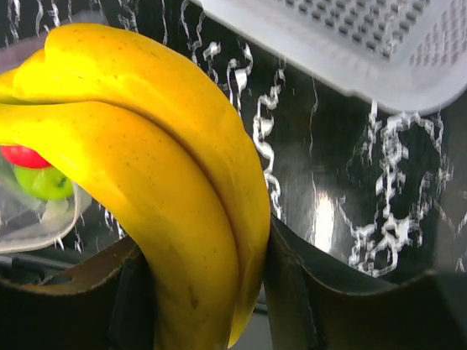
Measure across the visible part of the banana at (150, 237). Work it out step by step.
Actual size ≈ 8.6 cm
Edge pixels: (42, 106), (229, 332)
Size in pixels = √((229 − 42)² + (332 − 106)²) = 293 px
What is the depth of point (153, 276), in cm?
9.6
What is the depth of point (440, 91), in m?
0.232
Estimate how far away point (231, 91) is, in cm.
38.5
